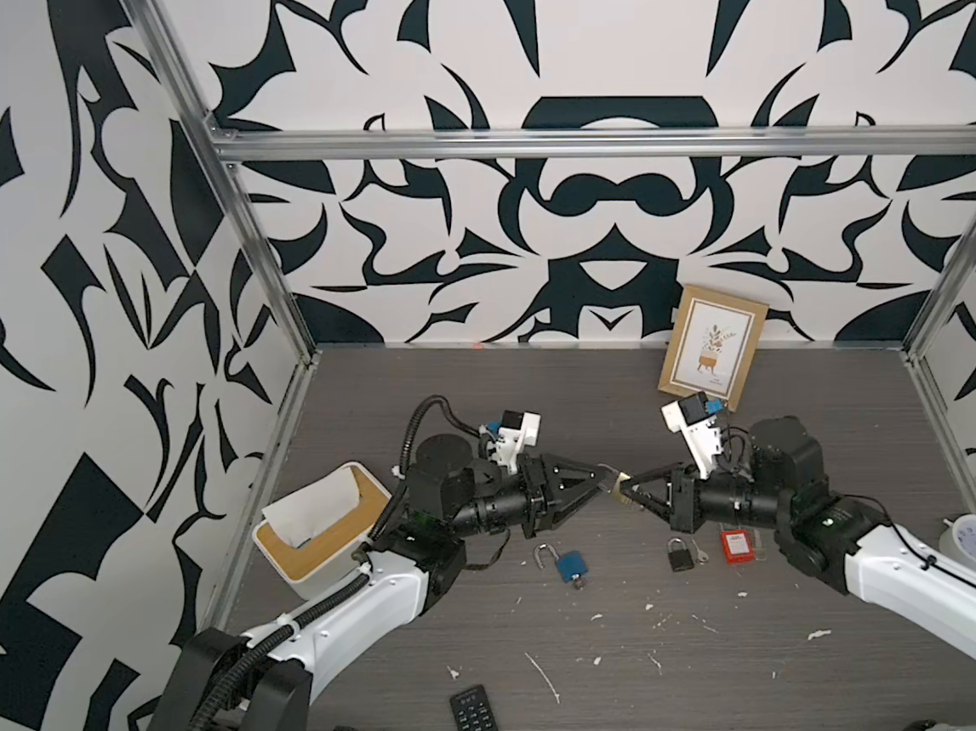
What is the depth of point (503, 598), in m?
0.921
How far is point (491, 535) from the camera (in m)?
0.715
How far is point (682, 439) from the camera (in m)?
0.707
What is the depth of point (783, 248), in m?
1.139
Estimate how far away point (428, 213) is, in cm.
106.6
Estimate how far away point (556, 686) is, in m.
0.847
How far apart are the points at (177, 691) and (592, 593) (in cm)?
57.7
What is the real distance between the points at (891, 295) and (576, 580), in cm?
79.1
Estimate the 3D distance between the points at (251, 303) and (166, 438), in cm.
31.1
